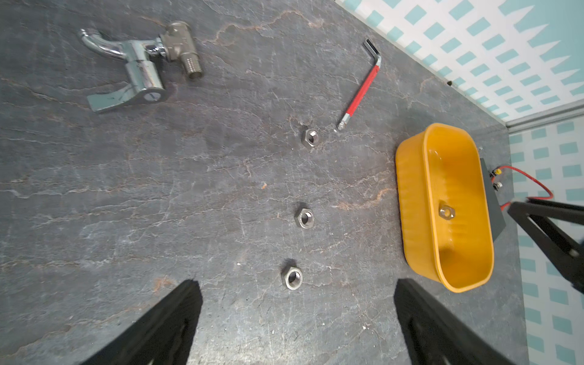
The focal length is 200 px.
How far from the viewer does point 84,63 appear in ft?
0.657

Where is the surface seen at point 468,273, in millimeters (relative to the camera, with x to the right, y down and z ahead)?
(305, 156, 356)

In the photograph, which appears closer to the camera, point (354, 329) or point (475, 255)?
point (354, 329)

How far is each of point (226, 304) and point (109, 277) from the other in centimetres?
11.1

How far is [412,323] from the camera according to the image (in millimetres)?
82

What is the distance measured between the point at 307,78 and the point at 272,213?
19.9 centimetres

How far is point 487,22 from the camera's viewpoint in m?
0.403

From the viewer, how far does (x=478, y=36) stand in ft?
1.410

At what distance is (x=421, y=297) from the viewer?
78 mm

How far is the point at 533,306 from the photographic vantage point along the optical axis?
55.5 centimetres

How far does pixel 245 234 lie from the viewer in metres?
0.243

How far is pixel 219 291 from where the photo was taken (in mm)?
222

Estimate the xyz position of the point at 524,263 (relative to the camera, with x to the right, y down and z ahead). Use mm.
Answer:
(662, 230, 584)

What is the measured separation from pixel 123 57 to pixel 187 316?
23.4cm

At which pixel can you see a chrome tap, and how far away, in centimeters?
[135,69], 19.6 centimeters

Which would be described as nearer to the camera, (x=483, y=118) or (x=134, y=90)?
(x=134, y=90)

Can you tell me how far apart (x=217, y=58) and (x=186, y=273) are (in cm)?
23.9

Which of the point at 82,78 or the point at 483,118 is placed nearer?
the point at 82,78
